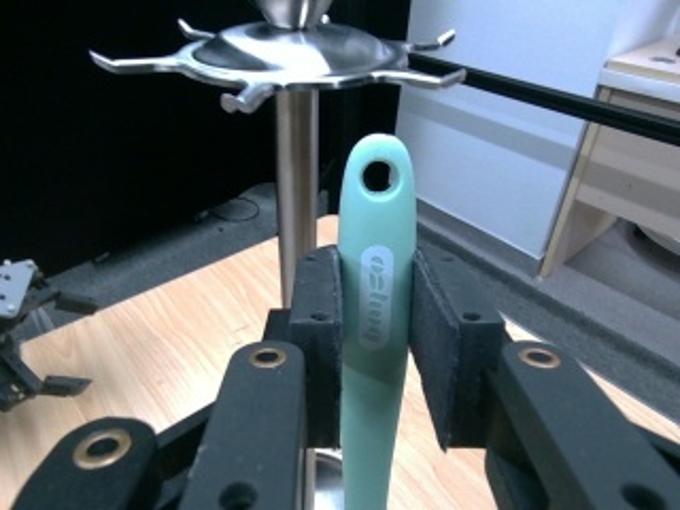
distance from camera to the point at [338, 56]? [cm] 15.4 cm
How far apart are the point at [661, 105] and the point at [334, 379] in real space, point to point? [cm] 144.4 cm
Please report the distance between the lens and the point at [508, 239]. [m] 1.683 m
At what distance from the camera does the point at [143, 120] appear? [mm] 1478 mm
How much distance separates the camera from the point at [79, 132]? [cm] 136.2 cm
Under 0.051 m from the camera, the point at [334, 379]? nope
